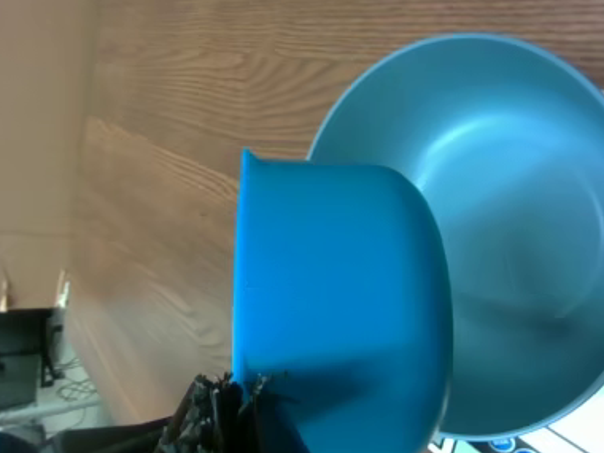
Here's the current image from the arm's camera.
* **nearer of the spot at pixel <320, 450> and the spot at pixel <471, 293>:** The spot at pixel <320, 450>
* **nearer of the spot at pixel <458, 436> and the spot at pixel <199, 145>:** The spot at pixel <458, 436>
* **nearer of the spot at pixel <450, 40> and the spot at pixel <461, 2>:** The spot at pixel <450, 40>
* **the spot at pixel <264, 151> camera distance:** 47.7cm
